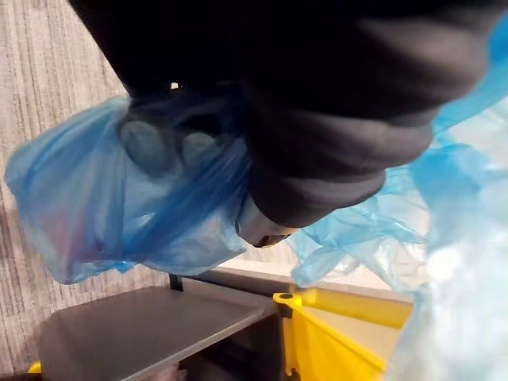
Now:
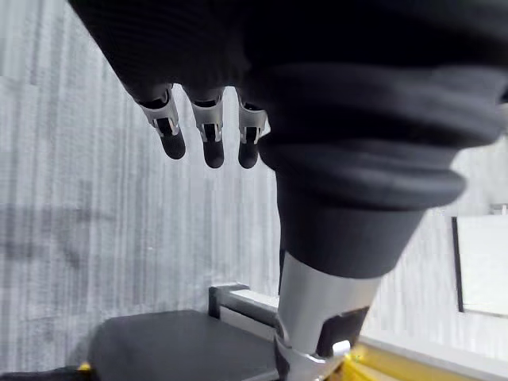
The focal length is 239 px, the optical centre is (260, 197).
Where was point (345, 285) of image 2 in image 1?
moved
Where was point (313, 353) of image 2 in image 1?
moved
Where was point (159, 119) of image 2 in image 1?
on the gripper
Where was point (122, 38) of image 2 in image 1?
on the gripper
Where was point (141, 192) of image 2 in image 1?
hidden
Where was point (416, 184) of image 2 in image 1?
moved
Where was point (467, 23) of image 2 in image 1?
on the gripper
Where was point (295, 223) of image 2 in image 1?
on the gripper
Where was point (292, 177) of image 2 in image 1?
on the gripper
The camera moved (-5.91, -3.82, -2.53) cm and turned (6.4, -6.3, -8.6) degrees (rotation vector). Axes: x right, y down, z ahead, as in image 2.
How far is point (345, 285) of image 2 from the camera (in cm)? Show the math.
Match in image 1: it moved, so can't triangulate
Estimated depth ~ 7.8 cm
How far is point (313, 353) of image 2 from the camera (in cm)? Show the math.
Match in image 1: it moved, so can't triangulate
Estimated depth ~ 11.4 cm
